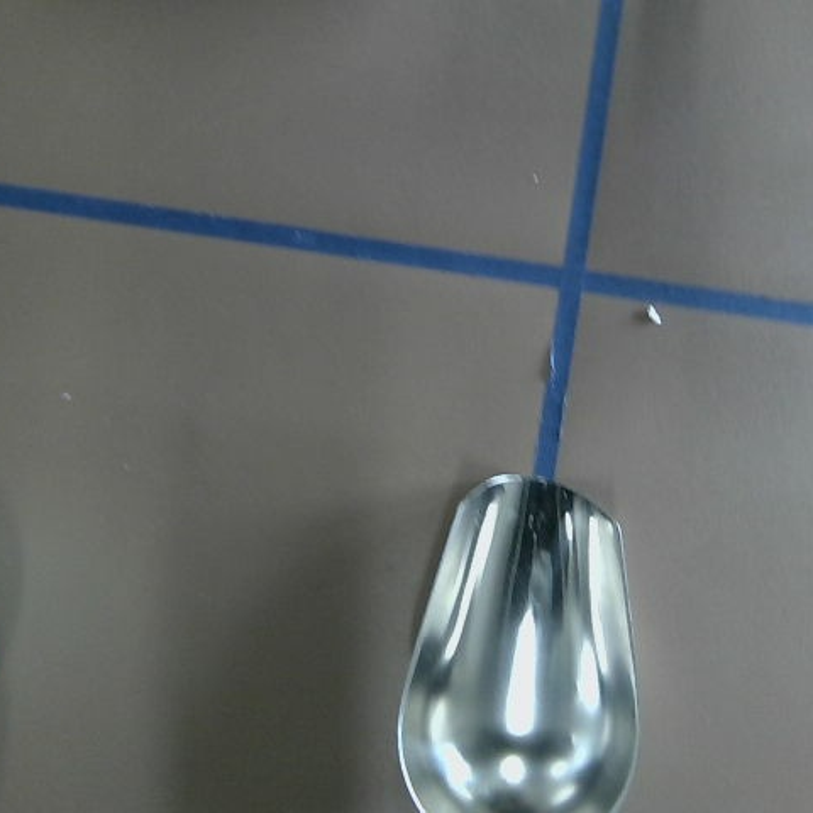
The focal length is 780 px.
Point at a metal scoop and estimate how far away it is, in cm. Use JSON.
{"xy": [520, 710], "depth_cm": 32.5}
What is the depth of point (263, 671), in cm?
35.1
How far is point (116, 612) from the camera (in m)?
0.35
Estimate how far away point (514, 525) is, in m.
0.34
